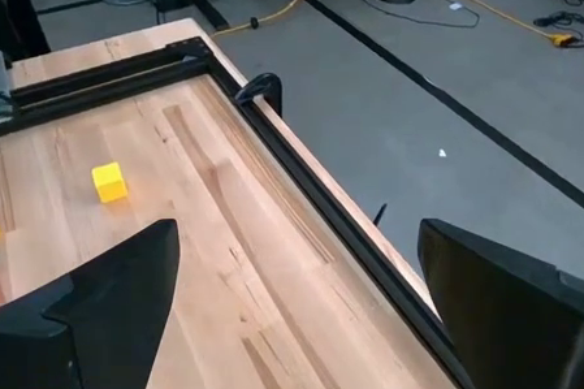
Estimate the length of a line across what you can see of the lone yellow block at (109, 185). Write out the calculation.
Physical span ≈ 4.2 cm
Opposite edges: (104, 165), (114, 200)
Apparent span = √((114 - 104)² + (200 - 165)²) = 36 px
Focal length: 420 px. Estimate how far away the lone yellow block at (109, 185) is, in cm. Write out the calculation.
Distance = focal length × physical span / apparent span = 420 × 4.2 / 36 = 49.0 cm
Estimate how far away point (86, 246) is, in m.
0.452
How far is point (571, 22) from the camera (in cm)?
250.2
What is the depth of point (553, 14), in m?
2.569
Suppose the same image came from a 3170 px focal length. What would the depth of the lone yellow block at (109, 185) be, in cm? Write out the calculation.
Distance = focal length × physical span / apparent span = 3170 × 4.2 / 36 = 369.8 cm
